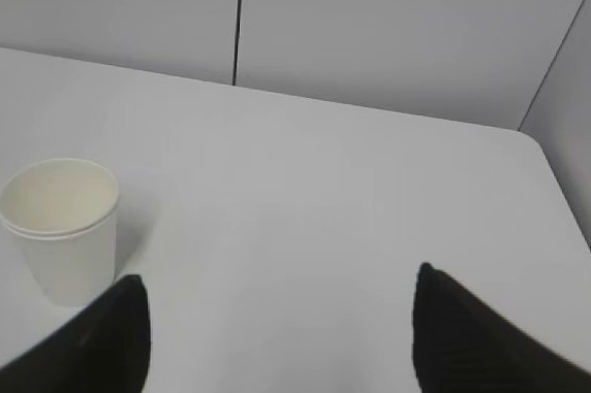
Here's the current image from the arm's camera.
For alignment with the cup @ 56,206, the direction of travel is left.
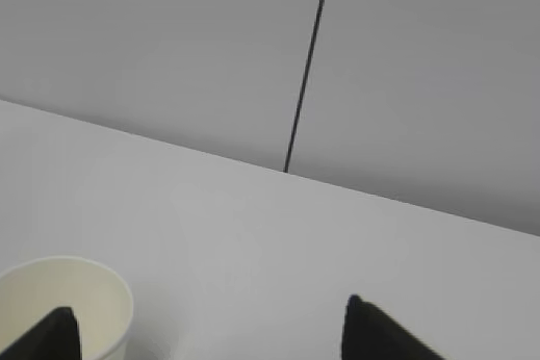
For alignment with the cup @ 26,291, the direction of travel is left.
